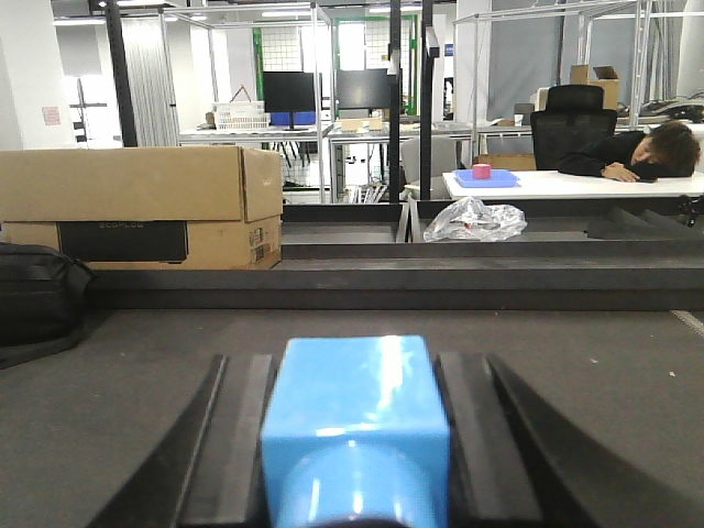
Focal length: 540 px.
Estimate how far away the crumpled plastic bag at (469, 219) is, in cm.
153.2
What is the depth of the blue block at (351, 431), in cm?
8.0
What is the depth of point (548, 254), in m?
1.13
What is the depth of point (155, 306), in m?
0.99
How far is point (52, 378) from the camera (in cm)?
77.0
